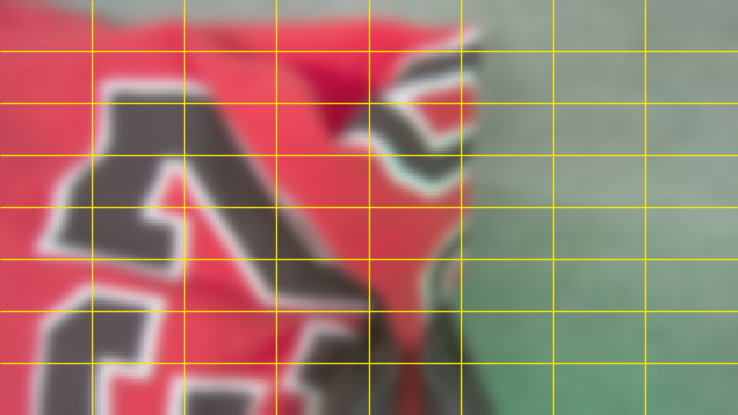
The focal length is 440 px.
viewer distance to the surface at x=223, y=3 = 14.8 cm
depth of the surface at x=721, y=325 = 9.0 cm
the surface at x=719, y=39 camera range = 10.1 cm
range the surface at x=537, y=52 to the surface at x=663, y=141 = 3.8 cm
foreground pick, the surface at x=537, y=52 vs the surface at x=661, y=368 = the surface at x=661, y=368
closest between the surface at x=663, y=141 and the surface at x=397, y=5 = the surface at x=663, y=141
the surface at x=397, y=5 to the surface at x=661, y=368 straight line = 11.7 cm
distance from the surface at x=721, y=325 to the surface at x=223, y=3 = 16.6 cm
